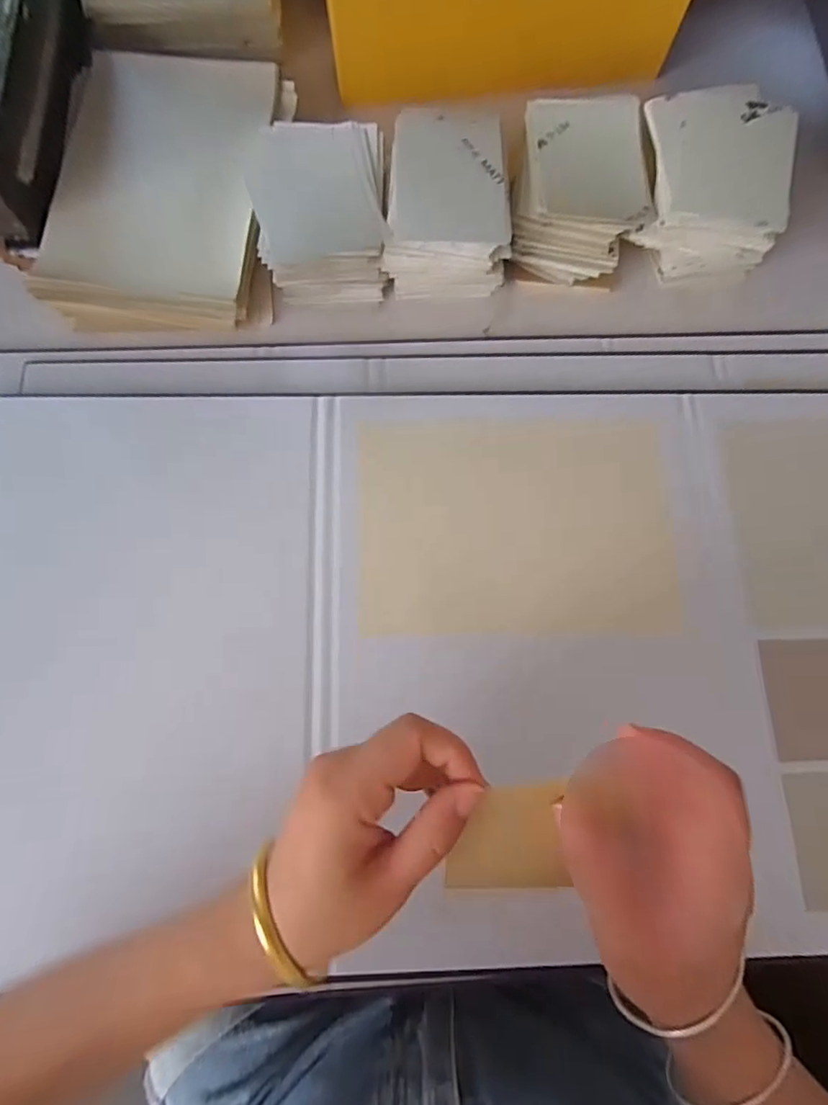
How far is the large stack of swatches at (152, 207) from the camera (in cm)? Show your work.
Edge pixels: (152, 54), (152, 330)
Physical size ≈ 23.1 cm
Apparent size = 330 − 54 = 276 px
Focal length ≈ 550 px
Distance from the camera = focal length × physical size / apparent size = 550 × 23.1 / 276 = 46.0 cm
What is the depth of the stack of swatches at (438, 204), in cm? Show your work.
Edge pixels: (438, 109), (438, 299)
Physical size ≈ 15.2 cm
Apparent size = 299 − 109 = 190 px
Distance from the camera = focal length × physical size / apparent size = 550 × 15.2 / 190 = 44.0 cm
